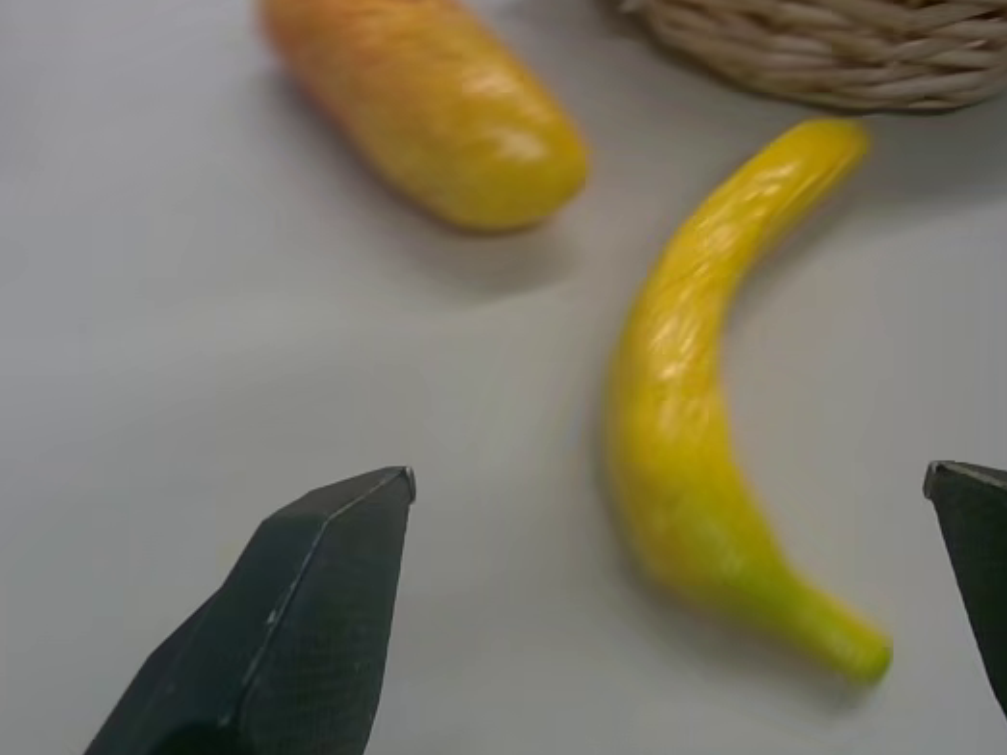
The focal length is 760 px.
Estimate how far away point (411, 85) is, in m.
0.19
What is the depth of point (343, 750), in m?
0.07
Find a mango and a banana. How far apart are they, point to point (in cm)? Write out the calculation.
Mango: pixel (432, 97), depth ≈ 19.1 cm
Banana: pixel (690, 413), depth ≈ 16.1 cm
Gap across the image ≈ 10.1 cm
Depth gap = 19.1 - 16.1 = 3.0 cm
Distance = √(gap across the image² + depth gap²) = √(10.1² + 3.0²) = 10.5 cm
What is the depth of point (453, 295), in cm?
19.6
